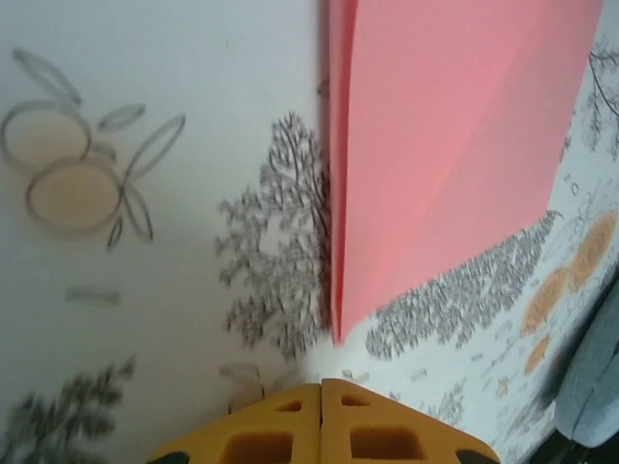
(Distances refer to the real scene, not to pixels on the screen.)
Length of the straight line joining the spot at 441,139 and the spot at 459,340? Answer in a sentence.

Measured in 3D, the distance from the spot at 441,139 to the spot at 459,340 is 0.075 metres.

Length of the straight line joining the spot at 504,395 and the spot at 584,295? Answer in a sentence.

Measured in 3D, the distance from the spot at 504,395 to the spot at 584,295 is 0.069 metres.

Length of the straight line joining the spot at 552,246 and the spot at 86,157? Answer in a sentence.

Measured in 3D, the distance from the spot at 552,246 to the spot at 86,157 is 0.161 metres.

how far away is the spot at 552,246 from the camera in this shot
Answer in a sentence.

The estimated depth of the spot at 552,246 from the camera is 0.160 metres.

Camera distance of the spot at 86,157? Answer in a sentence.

Measured from the camera, the spot at 86,157 is 0.052 metres away.

